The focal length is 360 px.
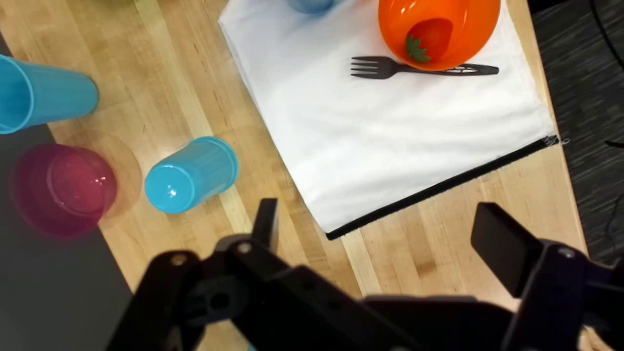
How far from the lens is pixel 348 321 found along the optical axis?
7.6 centimetres

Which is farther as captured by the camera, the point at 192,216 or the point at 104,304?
the point at 104,304

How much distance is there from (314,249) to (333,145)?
0.14 meters

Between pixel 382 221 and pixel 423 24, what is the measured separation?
0.766 ft

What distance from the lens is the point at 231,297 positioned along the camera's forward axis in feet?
0.37

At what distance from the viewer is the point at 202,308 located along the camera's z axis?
11.0cm

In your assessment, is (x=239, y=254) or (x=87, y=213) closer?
(x=239, y=254)

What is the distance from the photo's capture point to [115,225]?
478 millimetres

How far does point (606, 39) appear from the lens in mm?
1269

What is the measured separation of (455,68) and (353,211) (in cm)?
20.6

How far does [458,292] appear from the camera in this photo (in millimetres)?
470

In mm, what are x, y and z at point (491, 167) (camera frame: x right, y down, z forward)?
(217, -9, 433)

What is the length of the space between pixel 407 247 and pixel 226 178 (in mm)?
245

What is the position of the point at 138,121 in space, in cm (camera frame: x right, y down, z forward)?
(-22.0, -6.8, 45.2)

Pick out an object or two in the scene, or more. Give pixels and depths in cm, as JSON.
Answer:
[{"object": "upturned light-blue cup", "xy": [192, 175], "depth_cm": 34.6}]

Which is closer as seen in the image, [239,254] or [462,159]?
[239,254]

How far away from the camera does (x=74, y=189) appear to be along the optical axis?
46.8cm

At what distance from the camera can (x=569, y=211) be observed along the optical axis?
0.44m
